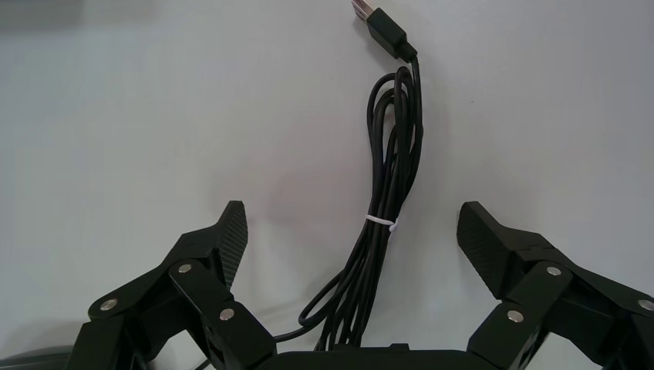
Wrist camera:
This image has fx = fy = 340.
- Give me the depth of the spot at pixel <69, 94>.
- I'd say 7.4 in.
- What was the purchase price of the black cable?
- Cannot be determined.
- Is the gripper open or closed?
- The gripper is open.
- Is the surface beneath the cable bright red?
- No, the surface is not bright red.
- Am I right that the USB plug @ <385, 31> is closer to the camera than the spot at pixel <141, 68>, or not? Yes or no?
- yes
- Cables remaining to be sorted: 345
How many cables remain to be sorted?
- There are 345 cables remaining to be sorted.
